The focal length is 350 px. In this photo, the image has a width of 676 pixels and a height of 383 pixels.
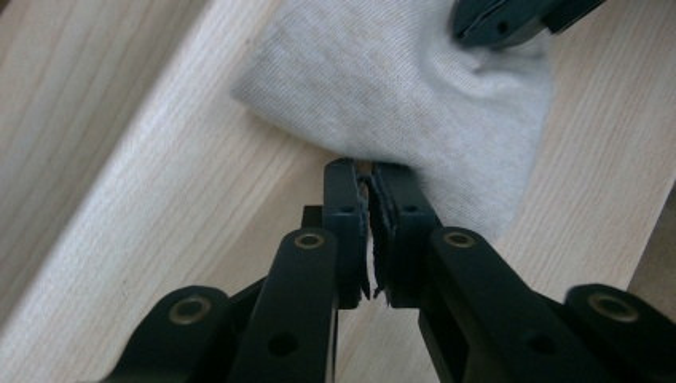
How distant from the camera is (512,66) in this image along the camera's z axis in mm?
98

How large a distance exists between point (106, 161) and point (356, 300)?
0.270 feet

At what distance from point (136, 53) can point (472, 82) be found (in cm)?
9.7

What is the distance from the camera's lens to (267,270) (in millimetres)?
107

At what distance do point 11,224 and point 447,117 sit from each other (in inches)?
4.79

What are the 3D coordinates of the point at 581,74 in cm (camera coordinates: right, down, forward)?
(8.9, -4.3, 12.6)

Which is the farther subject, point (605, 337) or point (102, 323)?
point (102, 323)

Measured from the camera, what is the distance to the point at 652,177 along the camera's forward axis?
131 millimetres

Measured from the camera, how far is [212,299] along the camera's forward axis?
0.061 m

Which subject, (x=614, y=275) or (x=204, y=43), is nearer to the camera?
(x=204, y=43)

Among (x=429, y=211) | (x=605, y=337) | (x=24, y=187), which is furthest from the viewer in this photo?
(x=24, y=187)

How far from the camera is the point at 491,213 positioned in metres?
0.093

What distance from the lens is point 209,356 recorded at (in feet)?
0.170

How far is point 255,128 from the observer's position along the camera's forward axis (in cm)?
10.8

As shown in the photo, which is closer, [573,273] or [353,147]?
[353,147]

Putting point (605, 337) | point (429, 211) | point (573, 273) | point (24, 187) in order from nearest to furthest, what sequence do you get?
point (605, 337) → point (429, 211) → point (24, 187) → point (573, 273)

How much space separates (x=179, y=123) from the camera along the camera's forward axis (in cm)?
10.4

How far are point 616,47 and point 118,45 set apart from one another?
172mm

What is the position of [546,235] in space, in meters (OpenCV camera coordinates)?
(0.074, 0.016, 0.123)

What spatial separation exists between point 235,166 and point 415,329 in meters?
0.078

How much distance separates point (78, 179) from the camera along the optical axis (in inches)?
3.90

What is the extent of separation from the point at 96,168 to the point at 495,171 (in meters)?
0.113

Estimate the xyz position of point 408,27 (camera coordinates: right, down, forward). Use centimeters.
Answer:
(1.6, -3.8, 8.0)
